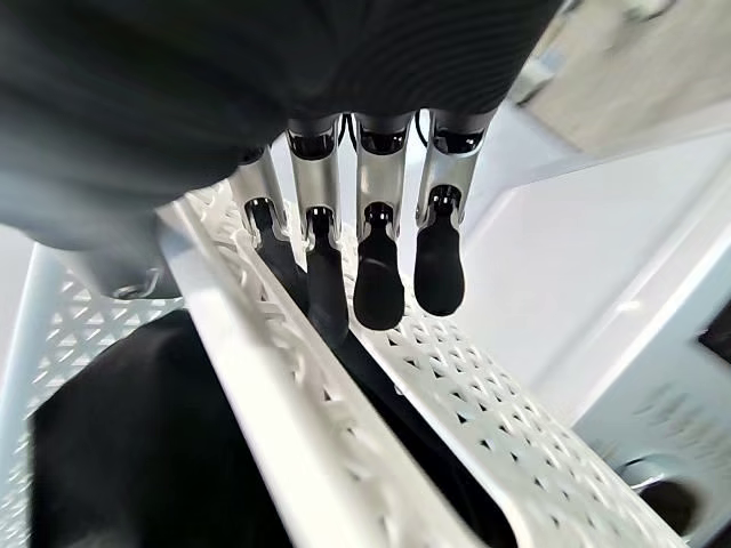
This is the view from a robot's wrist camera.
Q: What is the depth value of the spot at pixel 636,394 (mm)? Answer in JSON.
A: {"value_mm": 280}
Q: Which is closer to where the photo was taken from, the spot at pixel 326,335 or the spot at pixel 486,55? Answer in JSON.
A: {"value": "spot at pixel 486,55"}
Q: The spot at pixel 388,240 nearer to the lens than the spot at pixel 239,151? Answer in JSON.
A: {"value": false}
